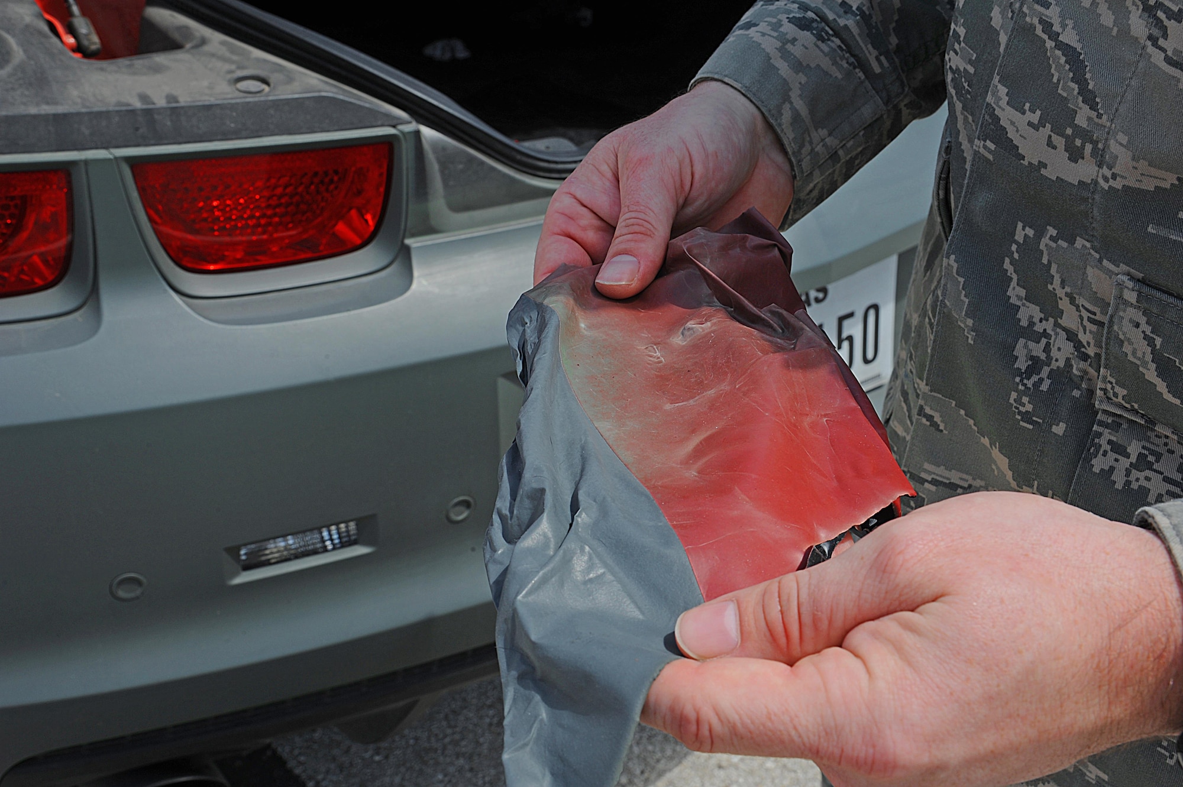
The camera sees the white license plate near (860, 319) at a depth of 136 centimetres.
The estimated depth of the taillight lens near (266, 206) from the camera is 110 centimetres.
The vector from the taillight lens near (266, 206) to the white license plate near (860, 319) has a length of 56 centimetres.
